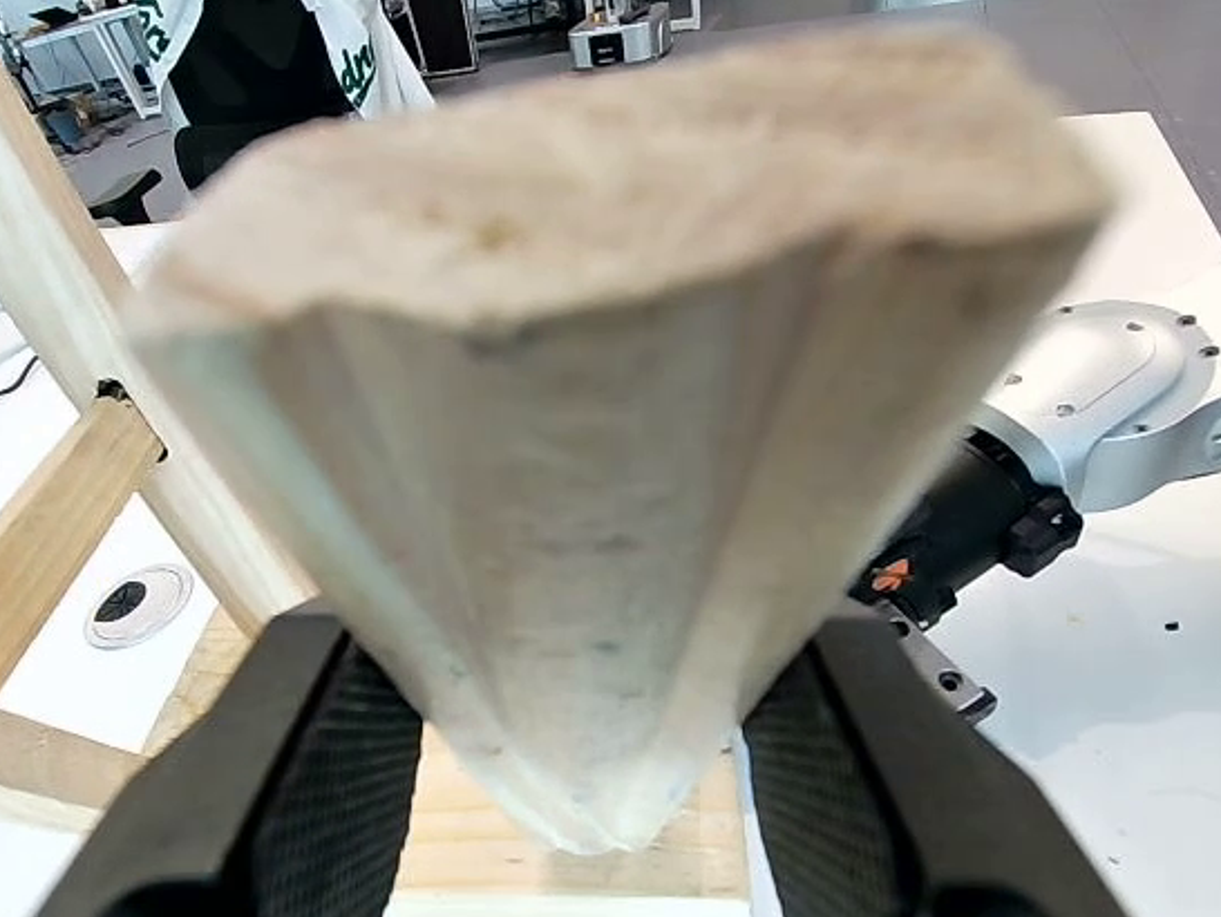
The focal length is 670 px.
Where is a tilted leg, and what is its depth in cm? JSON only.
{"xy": [604, 408], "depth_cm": 4.3}
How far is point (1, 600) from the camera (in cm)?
16.8
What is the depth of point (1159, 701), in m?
0.24
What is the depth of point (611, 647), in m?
0.07
